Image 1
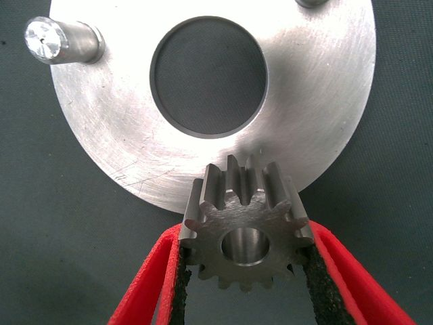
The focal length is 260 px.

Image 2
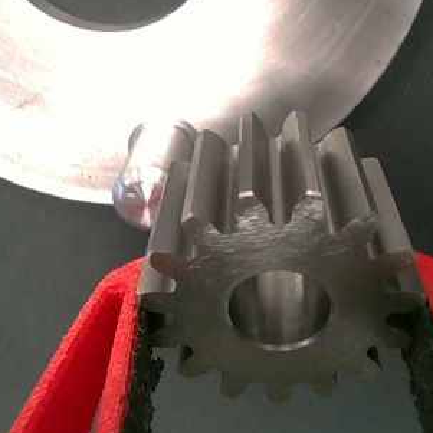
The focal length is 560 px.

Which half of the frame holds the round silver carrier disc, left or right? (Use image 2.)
right
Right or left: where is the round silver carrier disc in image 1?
right
